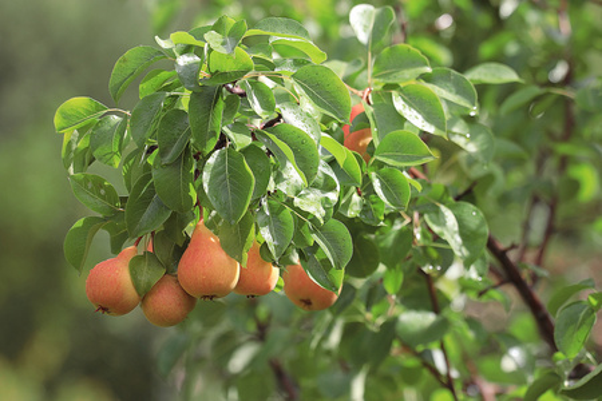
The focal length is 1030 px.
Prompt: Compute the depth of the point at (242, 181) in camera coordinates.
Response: Maybe 95.8 centimetres.

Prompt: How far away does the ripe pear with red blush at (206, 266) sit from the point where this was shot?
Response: Depth: 100.6 centimetres.

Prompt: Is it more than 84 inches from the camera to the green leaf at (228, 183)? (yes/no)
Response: no

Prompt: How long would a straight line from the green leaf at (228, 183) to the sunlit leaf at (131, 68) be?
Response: Looks like 17.6 centimetres.

